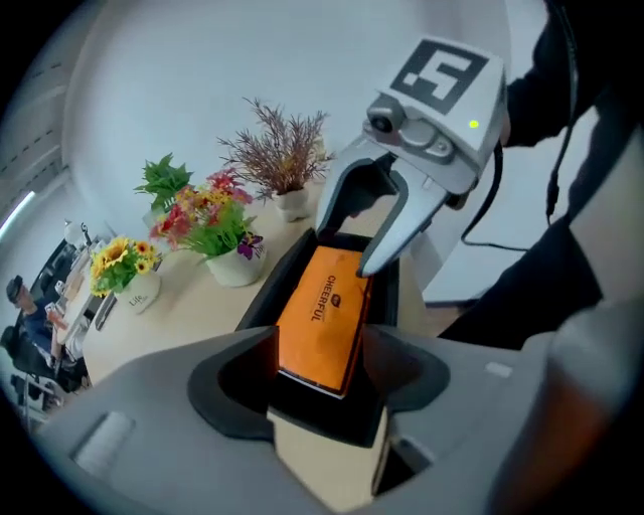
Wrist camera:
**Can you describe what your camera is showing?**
Two grippers are around a black tray holding an orange box on a light wooden table, with potted plants nearby and a person seated in the background.

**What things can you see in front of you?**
Orange box, black tray, potted plants, table, another gripper, people.

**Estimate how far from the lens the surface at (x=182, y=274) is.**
Approximately 30.7 centimeters.

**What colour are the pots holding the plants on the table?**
The pots are white.

